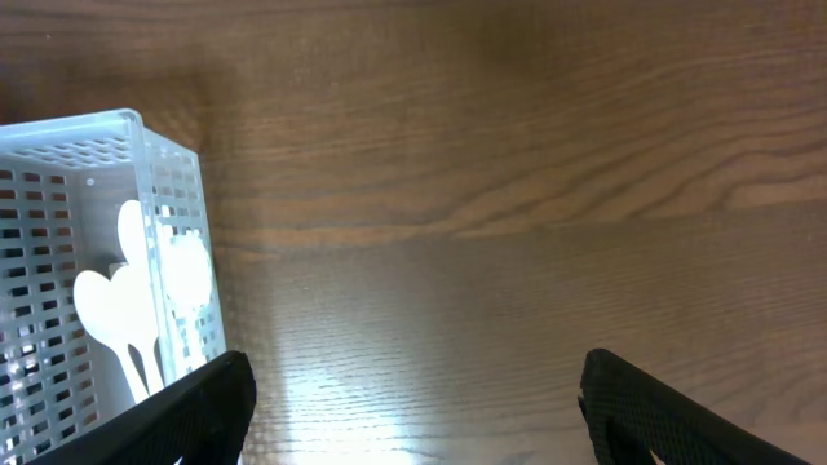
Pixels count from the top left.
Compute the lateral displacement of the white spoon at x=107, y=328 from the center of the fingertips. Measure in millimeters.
Estimate: 237 millimeters left.
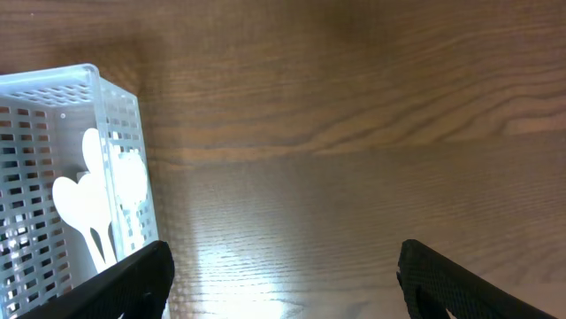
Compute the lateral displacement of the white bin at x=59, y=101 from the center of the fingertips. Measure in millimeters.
Estimate: 245 millimeters left.
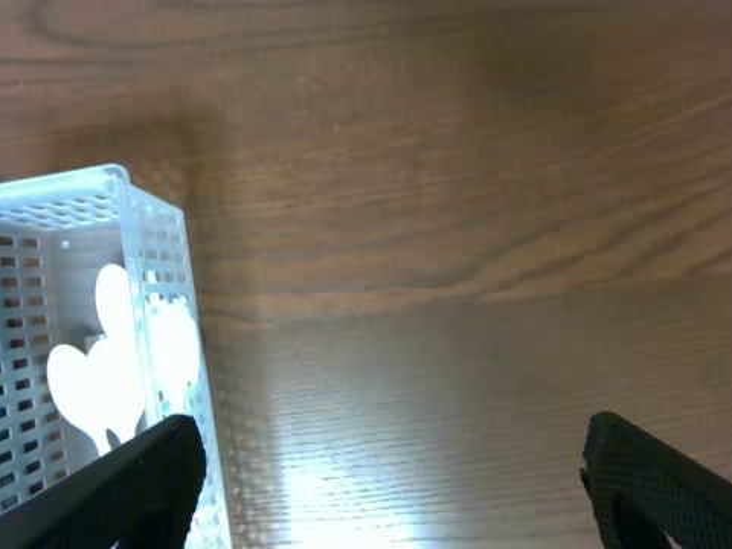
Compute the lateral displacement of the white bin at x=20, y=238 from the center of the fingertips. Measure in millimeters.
Estimate: 247 millimeters left.
